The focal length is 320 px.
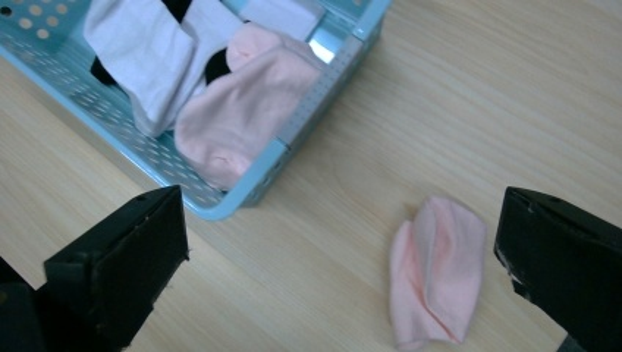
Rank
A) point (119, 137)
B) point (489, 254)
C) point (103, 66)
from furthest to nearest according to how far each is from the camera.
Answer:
point (103, 66), point (489, 254), point (119, 137)

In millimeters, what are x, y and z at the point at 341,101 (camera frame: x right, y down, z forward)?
(27, -65, 276)

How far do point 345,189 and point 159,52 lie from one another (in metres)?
0.203

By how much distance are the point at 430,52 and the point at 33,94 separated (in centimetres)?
39.1

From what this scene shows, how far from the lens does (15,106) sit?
0.325m

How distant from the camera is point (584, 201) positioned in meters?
0.240

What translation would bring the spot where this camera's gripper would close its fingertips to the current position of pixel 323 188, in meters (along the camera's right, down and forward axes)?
(0.003, 0.002, 0.156)

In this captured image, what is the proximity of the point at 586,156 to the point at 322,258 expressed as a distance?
0.723 feet

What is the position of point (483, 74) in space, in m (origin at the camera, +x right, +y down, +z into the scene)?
(0.144, -0.086, 0.263)

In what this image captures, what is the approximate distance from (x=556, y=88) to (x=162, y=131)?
327mm

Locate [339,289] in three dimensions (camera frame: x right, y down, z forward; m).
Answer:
(0.024, 0.091, 0.255)

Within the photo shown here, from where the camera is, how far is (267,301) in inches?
10.32

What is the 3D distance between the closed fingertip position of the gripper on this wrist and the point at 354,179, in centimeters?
15.6

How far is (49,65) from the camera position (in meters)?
0.272

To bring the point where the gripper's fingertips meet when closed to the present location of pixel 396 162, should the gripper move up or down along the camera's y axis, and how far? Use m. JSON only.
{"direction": "up", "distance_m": 0.020}

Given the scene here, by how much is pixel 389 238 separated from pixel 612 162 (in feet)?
0.583

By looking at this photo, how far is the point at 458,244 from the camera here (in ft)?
0.809

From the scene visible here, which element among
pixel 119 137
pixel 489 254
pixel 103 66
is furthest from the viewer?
pixel 103 66

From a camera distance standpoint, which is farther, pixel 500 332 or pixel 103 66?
pixel 103 66

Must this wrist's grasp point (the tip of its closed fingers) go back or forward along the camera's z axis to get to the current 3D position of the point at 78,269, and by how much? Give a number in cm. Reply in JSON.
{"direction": "back", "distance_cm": 6.0}

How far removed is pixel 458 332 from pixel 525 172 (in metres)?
0.134

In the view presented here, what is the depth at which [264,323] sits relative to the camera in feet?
0.853

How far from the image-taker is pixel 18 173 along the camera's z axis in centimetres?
31.5

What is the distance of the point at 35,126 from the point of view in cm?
31.9

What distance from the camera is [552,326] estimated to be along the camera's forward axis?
0.761ft

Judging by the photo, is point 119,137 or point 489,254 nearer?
point 119,137

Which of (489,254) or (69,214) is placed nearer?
(489,254)
